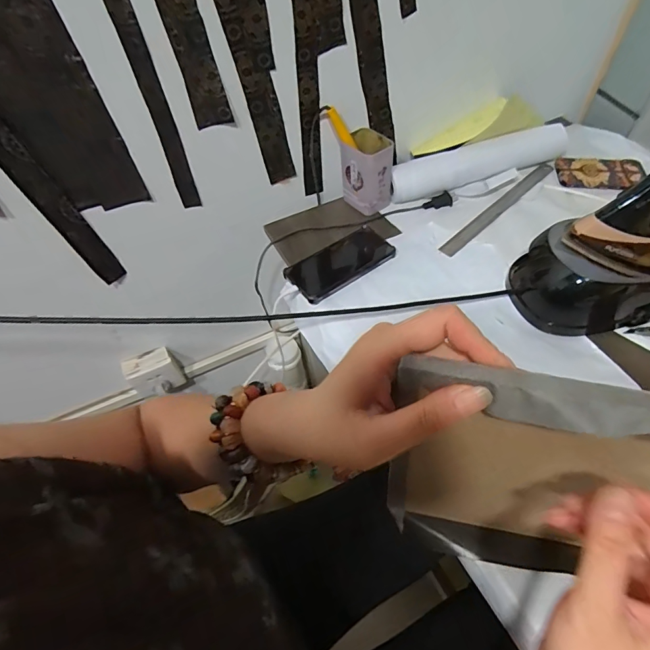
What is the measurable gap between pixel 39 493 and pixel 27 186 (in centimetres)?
48.4

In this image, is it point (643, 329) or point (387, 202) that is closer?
point (643, 329)

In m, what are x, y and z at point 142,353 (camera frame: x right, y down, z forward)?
(-0.343, 0.054, 0.886)

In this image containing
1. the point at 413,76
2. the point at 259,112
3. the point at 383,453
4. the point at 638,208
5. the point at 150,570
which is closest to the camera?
the point at 383,453

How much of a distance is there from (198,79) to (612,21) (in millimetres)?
738

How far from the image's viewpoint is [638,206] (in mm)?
477

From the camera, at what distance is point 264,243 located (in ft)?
2.52

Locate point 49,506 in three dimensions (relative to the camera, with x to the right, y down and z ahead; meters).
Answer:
(-0.145, 0.097, 0.252)

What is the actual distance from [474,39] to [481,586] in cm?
78.3

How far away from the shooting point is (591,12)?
0.69 meters

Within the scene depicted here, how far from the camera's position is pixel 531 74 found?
75.1 centimetres

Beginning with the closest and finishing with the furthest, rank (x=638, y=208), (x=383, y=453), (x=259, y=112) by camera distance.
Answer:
(x=383, y=453), (x=638, y=208), (x=259, y=112)

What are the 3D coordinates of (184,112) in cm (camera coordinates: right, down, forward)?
(-18.3, -28.9, 61.5)

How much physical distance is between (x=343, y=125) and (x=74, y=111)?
356 mm

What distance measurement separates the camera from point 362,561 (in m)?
0.55

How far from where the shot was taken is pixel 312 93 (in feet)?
2.15

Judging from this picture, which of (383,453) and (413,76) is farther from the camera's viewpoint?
(413,76)

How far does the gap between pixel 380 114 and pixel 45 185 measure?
0.49 metres

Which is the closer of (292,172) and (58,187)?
(58,187)

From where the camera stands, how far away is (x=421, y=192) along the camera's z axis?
75.2cm

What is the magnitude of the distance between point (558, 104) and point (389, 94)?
404 millimetres

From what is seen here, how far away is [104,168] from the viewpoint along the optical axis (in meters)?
0.60

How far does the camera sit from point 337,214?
30.24 inches
